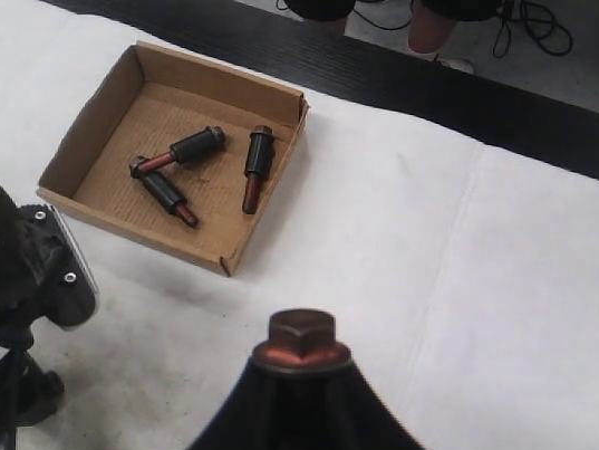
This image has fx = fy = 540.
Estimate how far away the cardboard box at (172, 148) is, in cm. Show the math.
Physical size ≈ 15.6 cm
Opposite edges: (135, 240), (209, 62)
Apparent size = √((209 - 135)² + (240 - 62)²) = 193 px
Depth = focal length · physical size / apparent size = 540 · 15.6 / 193 = 43.6 cm
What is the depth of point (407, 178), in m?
0.445
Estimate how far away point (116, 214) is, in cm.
43.5
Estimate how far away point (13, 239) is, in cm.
21.6
